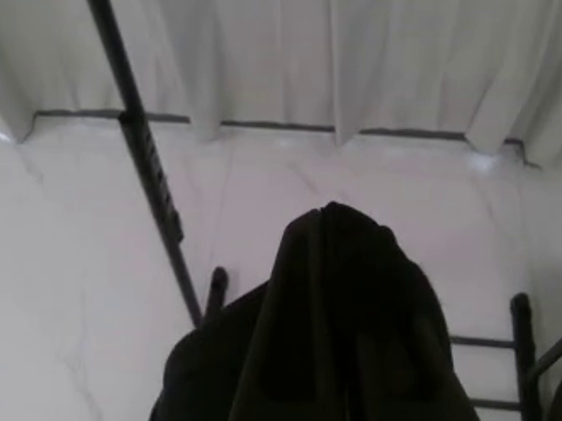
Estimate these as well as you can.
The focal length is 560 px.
**If I'm looking through this camera, how far away is the point at (202, 150)?**
About 1.61 m.

**Judge whether the point at (89, 214) lies more than 2.9 m away from the camera. (Y/N)**
N.

**Give me the depth of the point at (435, 162).**
It's 1.58 m away.

**Distance of the point at (155, 284) from camera < 0.6 m? (Y/N)**
N.

